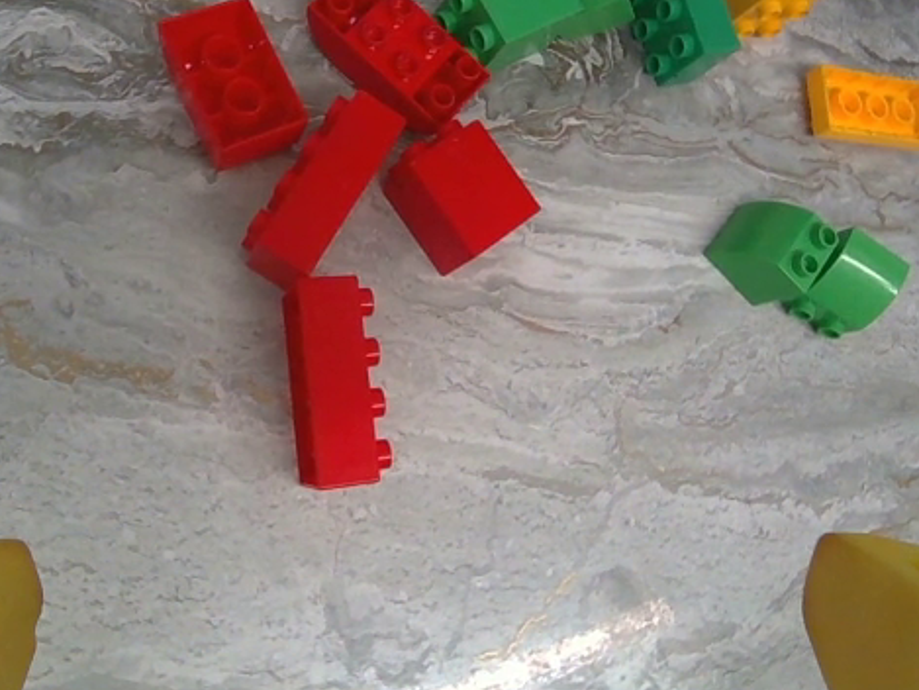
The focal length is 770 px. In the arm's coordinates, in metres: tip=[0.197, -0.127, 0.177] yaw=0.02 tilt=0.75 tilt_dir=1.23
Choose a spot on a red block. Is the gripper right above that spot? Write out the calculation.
Red block: pixel (230, 77)
Going straight down, the gripper lands at: (259, 521)
Gap right in the image ≈ -0.018 m
Gap up in the image ≈ 0.140 m
Image right, in the arm's axes = (cos(yaw), sin(yaw)) = (cos(0.02), sin(0.02)) = (1.000, 0.020)
Image up, in the arm's axes = (-sin(yaw), cos(yaw)) = (-0.020, 1.000)
Move = gap right · image right + gap up · image up = -0.018 · (1.000, 0.020) + 0.140 · (-0.020, 1.000) = (-0.021, 0.140) m
Target = tip + move = (0.197, -0.127) + (-0.021, 0.140) = (0.176, 0.013) m
Distance to move = √((-0.021)² + 0.140²) = 0.142 m
Lined up (within 0.02 m)? 0.142 ≥ 0.02, so no
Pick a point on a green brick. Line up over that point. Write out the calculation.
Green brick: pixel (682, 28)
Going straight down, the gripper lands at: (259, 521)
Gap right in the image ≈ 0.156 m
Gap up in the image ≈ 0.188 m
Image right, in the arm's axes = (cos(yaw), sin(yaw)) = (cos(0.02), sin(0.02)) = (1.000, 0.020)
Image up, in the arm's axes = (-sin(yaw), cos(yaw)) = (-0.020, 1.000)
Move = gap right · image right + gap up · image up = 0.156 · (1.000, 0.020) + 0.188 · (-0.020, 1.000) = (0.152, 0.191) m
Target = tip + move = (0.197, -0.127) + (0.152, 0.191) = (0.349, 0.064) m
Distance to move = √(0.152² + 0.191²) = 0.244 m
Already lined up (within 0.02 m)? 0.244 ≥ 0.02, so no
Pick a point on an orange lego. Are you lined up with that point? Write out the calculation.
Orange lego: pixel (857, 106)
Going straight down, the gripper lands at: (259, 521)
Gap right in the image ≈ 0.259 m
Gap up in the image ≈ 0.176 m
Image right, in the arm's axes = (cos(yaw), sin(yaw)) = (cos(0.02), sin(0.02)) = (1.000, 0.020)
Image up, in the arm's axes = (-sin(yaw), cos(yaw)) = (-0.020, 1.000)
Move = gap right · image right + gap up · image up = 0.259 · (1.000, 0.020) + 0.176 · (-0.020, 1.000) = (0.255, 0.181) m
Target = tip + move = (0.197, -0.127) + (0.255, 0.181) = (0.452, 0.054) m
Distance to move = √(0.255² + 0.181²) = 0.313 m
Lined up (within 0.02 m)? 0.313 ≥ 0.02, so no
